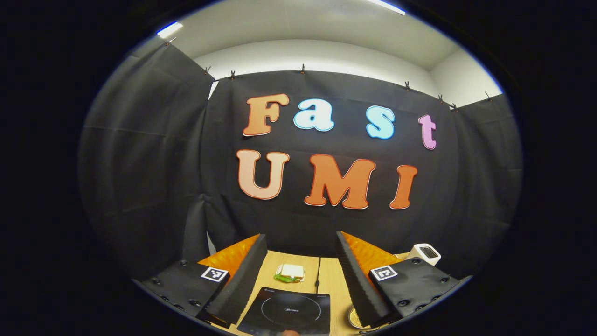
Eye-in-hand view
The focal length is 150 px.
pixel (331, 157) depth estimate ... 79.4 cm.
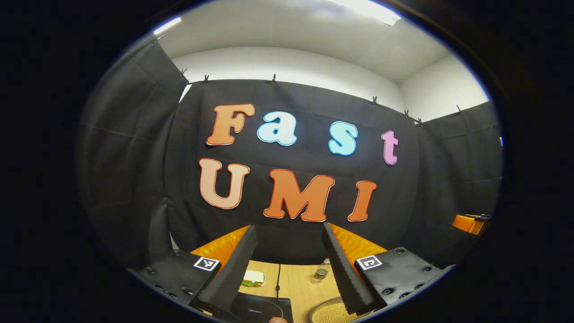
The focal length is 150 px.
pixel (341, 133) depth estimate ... 77.7 cm.
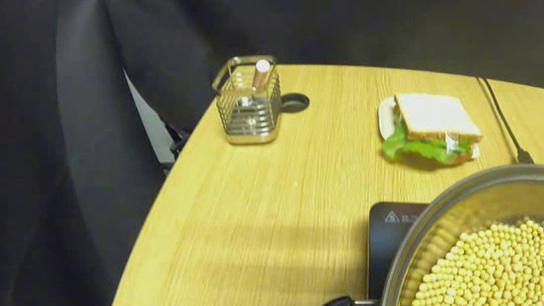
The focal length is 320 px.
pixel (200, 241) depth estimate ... 31.0 cm.
